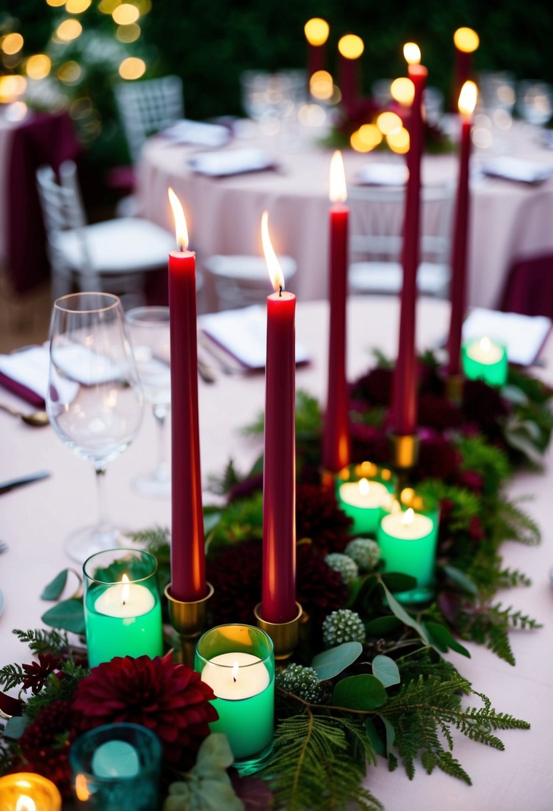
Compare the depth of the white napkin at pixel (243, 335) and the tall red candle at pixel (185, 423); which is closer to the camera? It looks like the tall red candle is nearer.
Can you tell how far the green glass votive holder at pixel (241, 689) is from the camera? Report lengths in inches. The depth is 34.6 in.
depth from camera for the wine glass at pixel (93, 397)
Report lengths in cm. Close to 113.1 cm.
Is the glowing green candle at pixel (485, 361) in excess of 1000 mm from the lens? yes
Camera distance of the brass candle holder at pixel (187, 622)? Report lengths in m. Depth: 0.959 m.
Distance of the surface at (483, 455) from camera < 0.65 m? no
